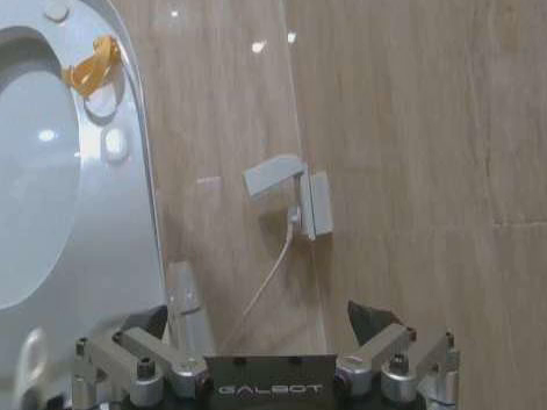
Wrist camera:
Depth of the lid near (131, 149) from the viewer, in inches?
18.1 in.
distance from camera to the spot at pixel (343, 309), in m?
0.670 m.
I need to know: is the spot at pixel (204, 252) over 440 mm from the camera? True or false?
True.
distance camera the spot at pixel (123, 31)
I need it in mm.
505 mm.
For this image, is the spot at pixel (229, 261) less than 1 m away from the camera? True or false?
True.
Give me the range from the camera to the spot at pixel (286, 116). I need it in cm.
85.6 cm.
